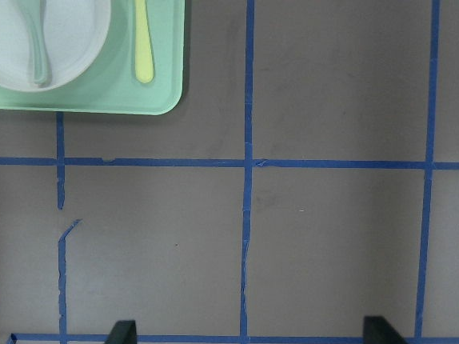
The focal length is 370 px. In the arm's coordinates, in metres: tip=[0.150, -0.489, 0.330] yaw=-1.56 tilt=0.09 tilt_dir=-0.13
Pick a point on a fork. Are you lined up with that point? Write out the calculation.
Fork: pixel (144, 40)
Going straight down, the gripper lands at: (228, 232)
Gap right in the image ≈ -0.102 m
Gap up in the image ≈ 0.251 m
Image right, in the arm's axes = (cos(yaw), sin(yaw)) = (cos(-1.56), sin(-1.56)) = (0.011, -1.000)
Image up, in the arm's axes = (-sin(yaw), cos(yaw)) = (1.000, 0.011)
Move = gap right × image right + gap up × image up = -0.102 × (0.011, -1.000) + 0.251 × (1.000, 0.011) = (0.250, 0.105) m
New position = tip + move = (0.150, -0.489) + (0.250, 0.105) = (0.400, -0.384) m
Length of the move = √(0.250² + 0.105²) = 0.271 m
Lined up (within 0.02 m)? 0.271 ≥ 0.02, so no
